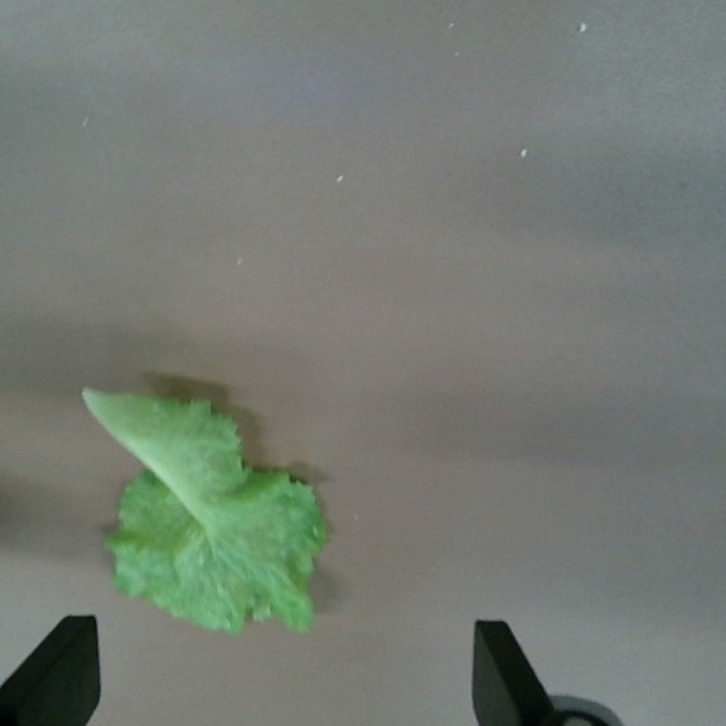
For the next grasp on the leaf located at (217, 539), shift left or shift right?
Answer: Left, that's it.
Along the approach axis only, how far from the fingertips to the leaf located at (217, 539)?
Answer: About 0.158m, forward only.
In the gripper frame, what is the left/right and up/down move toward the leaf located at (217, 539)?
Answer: Shift 0.046m left and 0.029m down.
